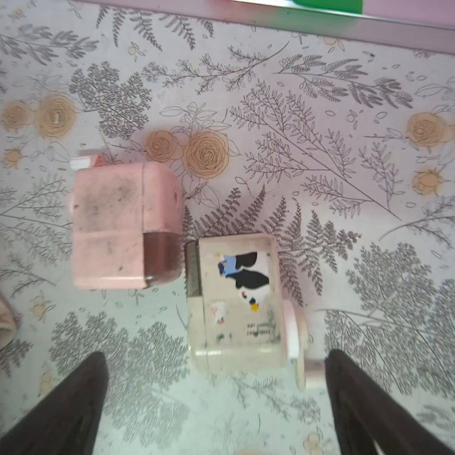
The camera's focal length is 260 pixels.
Operator: would the gripper's fingertips end up short of the pink sharpener seen at (123, 228) after going 5 inches forward?
Robot: No.
Operator: Keeping the cream sharpener seen at (233, 304) fixed, does the gripper need to slide rightward to come in line with it?
Robot: Yes.
Operator: Is the gripper's fingertip position past the cream sharpener seen at (233, 304) after moving 4 inches forward?
Robot: Yes.
Operator: As pictured, is the pink sharpener seen at (123, 228) to the left or the right of the gripper fingers?
Robot: left
